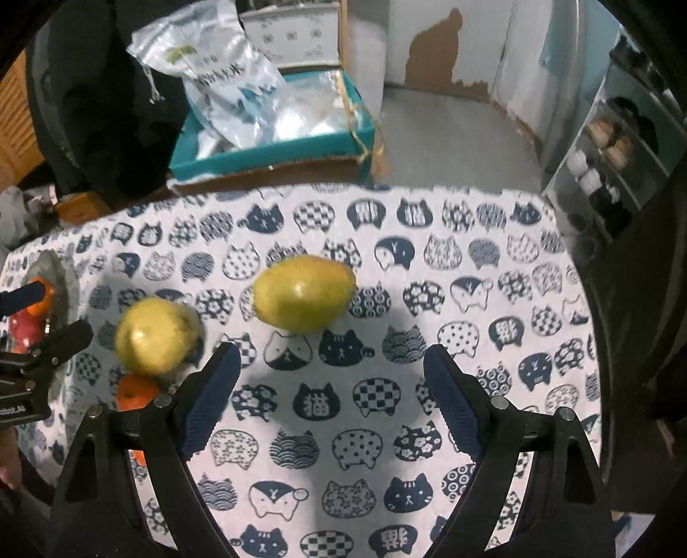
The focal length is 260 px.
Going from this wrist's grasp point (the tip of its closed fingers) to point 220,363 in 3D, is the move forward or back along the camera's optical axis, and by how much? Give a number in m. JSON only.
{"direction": "back", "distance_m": 0.035}

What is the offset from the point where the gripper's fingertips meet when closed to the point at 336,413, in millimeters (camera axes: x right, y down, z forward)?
(2, 74, 67)

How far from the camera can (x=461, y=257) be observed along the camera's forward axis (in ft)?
0.818

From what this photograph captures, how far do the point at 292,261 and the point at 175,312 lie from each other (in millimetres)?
106

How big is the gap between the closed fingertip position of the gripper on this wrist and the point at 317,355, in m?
0.097

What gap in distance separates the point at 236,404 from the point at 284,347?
6.8cm

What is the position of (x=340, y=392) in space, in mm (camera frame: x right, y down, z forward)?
(7, 95, 204)

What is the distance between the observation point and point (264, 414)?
0.196 metres

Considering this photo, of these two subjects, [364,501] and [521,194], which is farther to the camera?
[521,194]

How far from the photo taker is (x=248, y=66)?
1.269ft

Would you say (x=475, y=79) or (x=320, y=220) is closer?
(x=320, y=220)

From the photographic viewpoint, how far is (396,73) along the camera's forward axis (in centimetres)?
112.3

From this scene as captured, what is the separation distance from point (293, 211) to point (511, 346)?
25.6 cm

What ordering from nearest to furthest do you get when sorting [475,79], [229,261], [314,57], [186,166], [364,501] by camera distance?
[364,501] → [229,261] → [186,166] → [314,57] → [475,79]

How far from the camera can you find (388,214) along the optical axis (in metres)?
0.257

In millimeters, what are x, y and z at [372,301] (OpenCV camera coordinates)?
(36, 22, 239)

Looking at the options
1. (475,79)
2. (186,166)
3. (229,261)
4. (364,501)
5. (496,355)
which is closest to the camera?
(364,501)

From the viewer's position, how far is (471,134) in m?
0.987

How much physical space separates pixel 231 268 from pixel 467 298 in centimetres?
23.4

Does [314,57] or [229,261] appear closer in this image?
[229,261]

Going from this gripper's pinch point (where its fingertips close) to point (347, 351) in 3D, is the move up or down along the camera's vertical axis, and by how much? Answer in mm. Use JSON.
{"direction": "down", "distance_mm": 27}

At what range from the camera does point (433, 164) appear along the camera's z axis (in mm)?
874

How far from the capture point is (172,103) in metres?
0.383

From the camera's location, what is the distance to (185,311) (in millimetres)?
203

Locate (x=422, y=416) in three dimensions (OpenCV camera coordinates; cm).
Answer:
(7.5, 11.6, 19.1)

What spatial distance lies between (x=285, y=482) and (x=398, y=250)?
0.235 m

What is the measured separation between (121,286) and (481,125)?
150.7 cm
